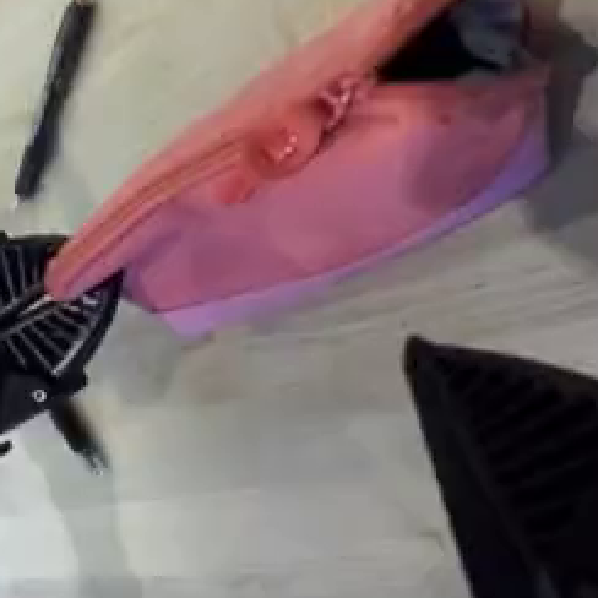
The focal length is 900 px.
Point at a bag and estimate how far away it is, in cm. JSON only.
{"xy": [341, 160], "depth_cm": 28.1}
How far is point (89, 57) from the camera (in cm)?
49.0
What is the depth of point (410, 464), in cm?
38.4
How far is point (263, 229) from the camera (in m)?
0.328
